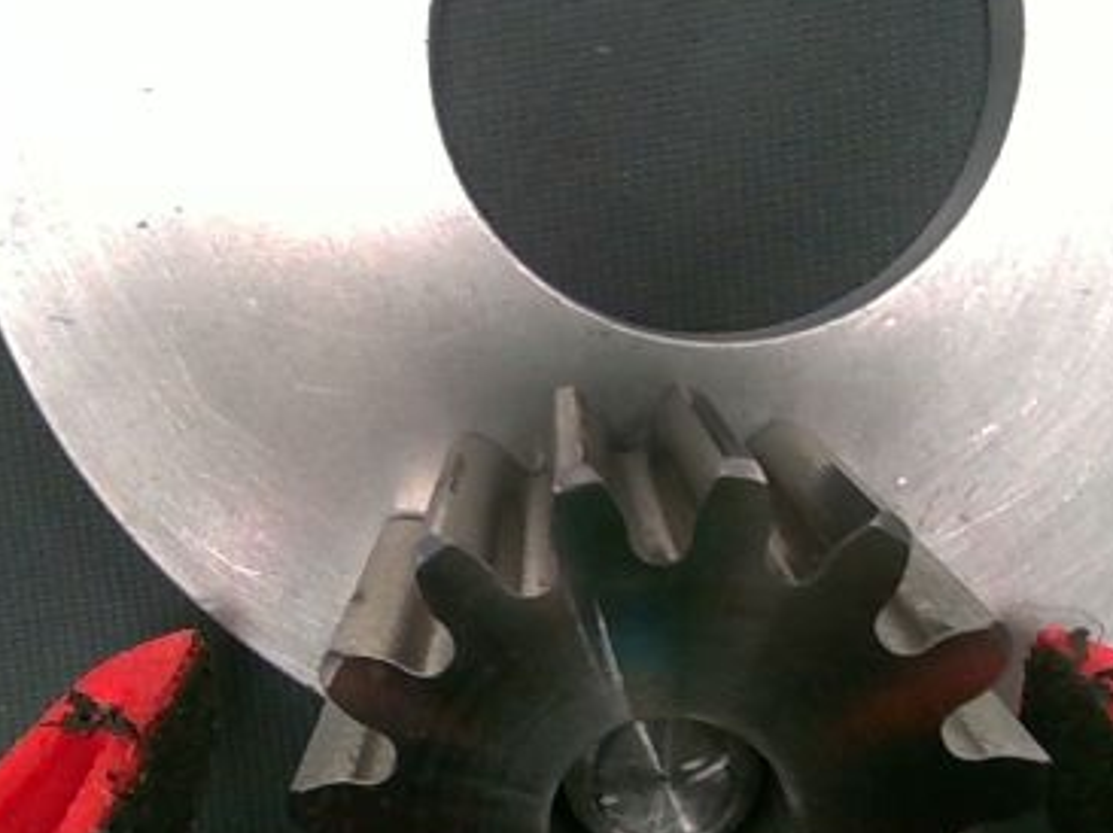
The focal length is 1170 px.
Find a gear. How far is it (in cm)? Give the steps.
Position in the image: (655, 758)
Endpoints: (308, 750), (1038, 750)
Apparent span = 1038 - 308 = 730 px
Real span: about 5.0 cm
Distance from the camera = focal length * real span / apparent span = 1170 * 5.0 / 730 = 8.0 cm
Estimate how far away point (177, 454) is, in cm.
10.5
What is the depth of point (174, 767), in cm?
9.1
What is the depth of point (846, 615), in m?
0.077
